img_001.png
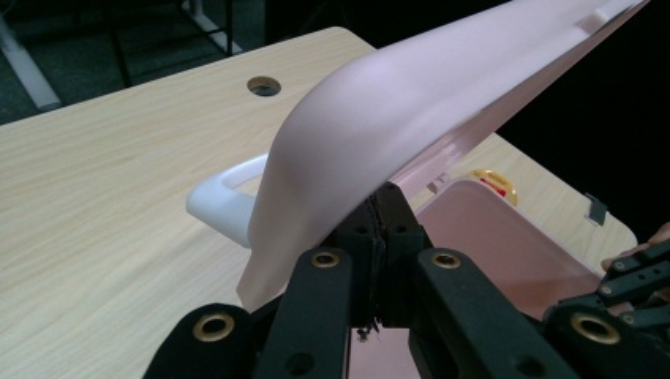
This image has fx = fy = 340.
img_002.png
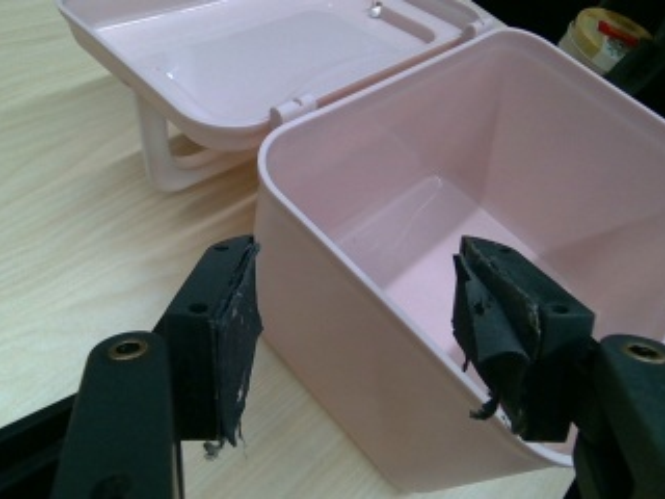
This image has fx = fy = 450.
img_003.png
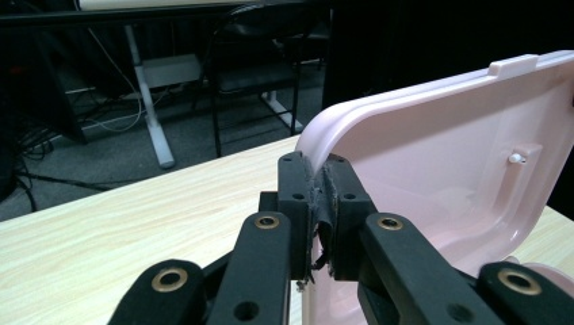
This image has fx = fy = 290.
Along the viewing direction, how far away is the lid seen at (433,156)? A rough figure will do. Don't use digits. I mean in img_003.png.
nineteen centimetres
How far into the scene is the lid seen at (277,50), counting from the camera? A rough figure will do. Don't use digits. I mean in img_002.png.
twenty-seven centimetres
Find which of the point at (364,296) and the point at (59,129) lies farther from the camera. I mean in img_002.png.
the point at (59,129)
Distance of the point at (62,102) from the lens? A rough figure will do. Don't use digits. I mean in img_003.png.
one hundred twenty centimetres
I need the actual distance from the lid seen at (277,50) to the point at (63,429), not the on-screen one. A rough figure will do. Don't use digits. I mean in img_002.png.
twenty-six centimetres
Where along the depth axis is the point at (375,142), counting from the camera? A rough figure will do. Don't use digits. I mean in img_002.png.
twenty-six centimetres
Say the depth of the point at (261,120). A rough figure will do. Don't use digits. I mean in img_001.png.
forty-six centimetres
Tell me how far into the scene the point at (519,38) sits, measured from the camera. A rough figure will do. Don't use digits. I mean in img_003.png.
eighty-eight centimetres
